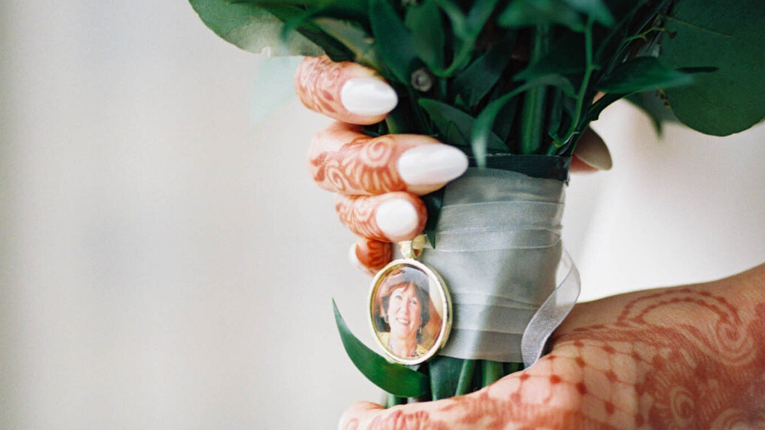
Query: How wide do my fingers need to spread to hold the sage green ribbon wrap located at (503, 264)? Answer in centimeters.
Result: 4.1 cm.
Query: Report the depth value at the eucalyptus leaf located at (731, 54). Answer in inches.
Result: 13.9 in.
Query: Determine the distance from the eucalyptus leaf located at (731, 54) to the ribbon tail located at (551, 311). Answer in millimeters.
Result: 92 mm.
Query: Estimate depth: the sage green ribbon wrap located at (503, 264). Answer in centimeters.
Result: 33.8 cm.
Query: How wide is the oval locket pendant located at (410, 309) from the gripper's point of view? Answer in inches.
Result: 1.0 in.
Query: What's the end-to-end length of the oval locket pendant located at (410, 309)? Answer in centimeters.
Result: 3.6 cm.
